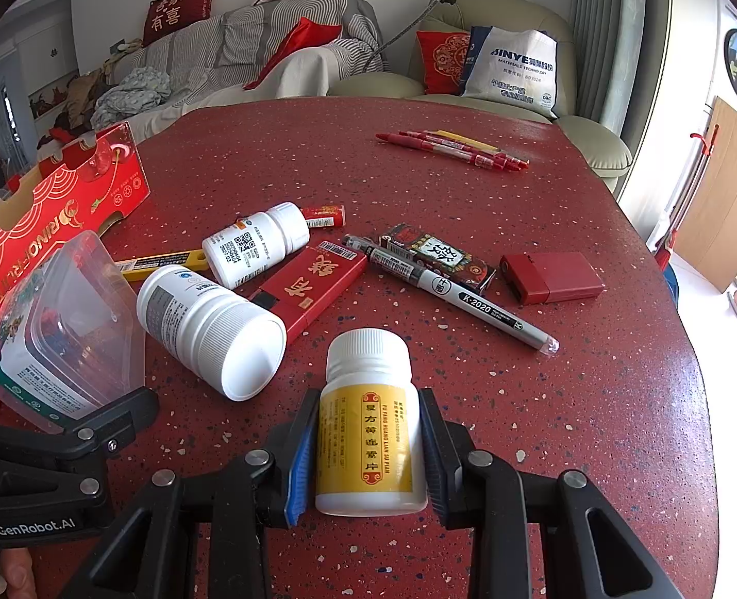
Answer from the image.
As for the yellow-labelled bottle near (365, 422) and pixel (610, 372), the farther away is pixel (610, 372).
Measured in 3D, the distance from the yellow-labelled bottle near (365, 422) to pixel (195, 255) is 15.7 centimetres.
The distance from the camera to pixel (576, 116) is 80.7 centimetres.
